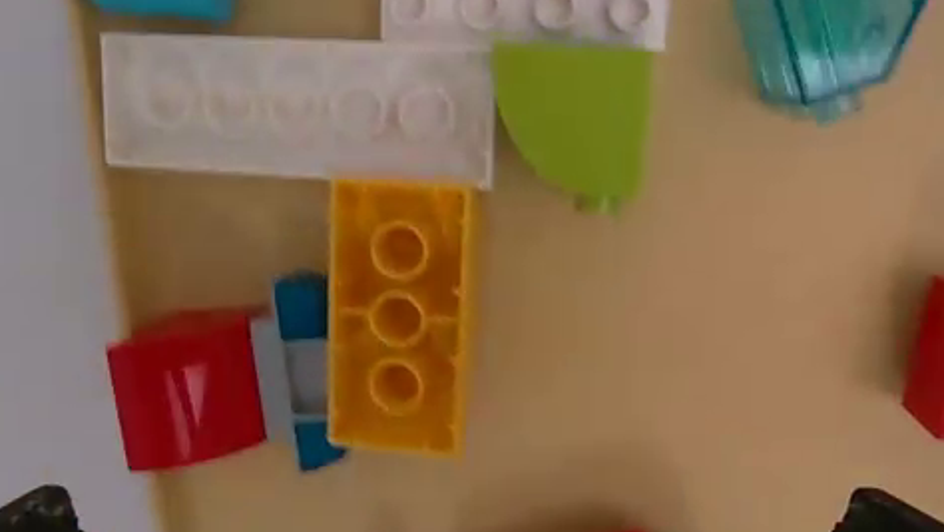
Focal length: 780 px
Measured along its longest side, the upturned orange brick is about 6 cm.
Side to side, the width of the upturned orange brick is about 3 cm.
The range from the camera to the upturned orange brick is 19 cm.
